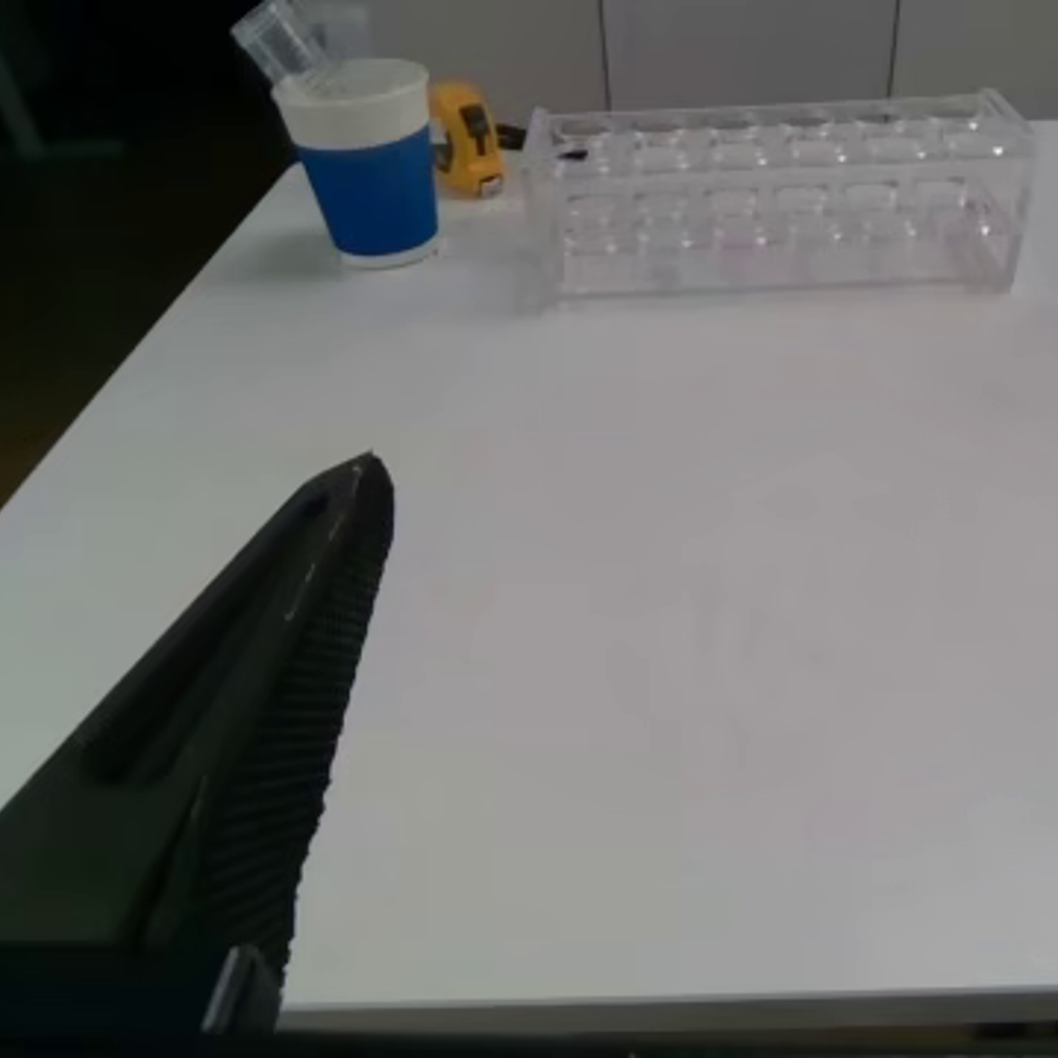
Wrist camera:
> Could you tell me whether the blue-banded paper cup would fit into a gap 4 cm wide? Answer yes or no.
no
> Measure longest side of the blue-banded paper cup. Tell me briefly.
10.6 cm, roughly.
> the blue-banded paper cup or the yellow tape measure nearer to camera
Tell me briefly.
the blue-banded paper cup
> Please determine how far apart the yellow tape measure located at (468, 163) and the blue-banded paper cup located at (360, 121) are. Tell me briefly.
Looks like 12.1 cm.
